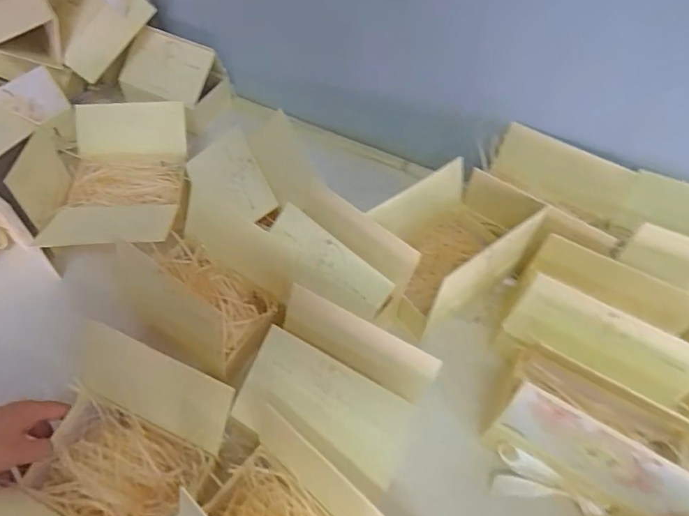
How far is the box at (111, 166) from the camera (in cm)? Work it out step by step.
Endpoints: (39, 233), (169, 233)
True span ~ 18.2 cm
Span in pixels = 169 - 39 = 130 px
Focal length ~ 490 px
Distance = focal length * true span / span in pixels = 490 * 18.2 / 130 = 68.6 cm
